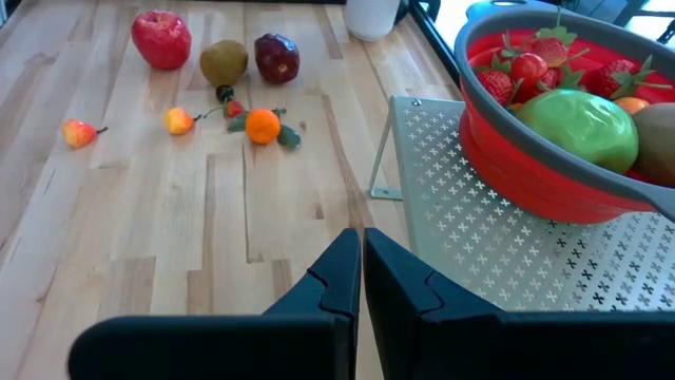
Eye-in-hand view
[request] The dark red fruit seen at 277,54 is how far from the red toy apple seen at 160,33? Roughly is fine.
[reply] 16 cm
[request] What's the distance to the dark red fruit seen at 277,54 from the camera position? Roughly is fine.
[reply] 49 cm
[request] I need the width of the dark red fruit seen at 277,54. Roughly is fine.
[reply] 6 cm
[request] What depth would a depth sensor at the camera report for the red toy apple seen at 160,33? Roughly is fine.
[reply] 47 cm
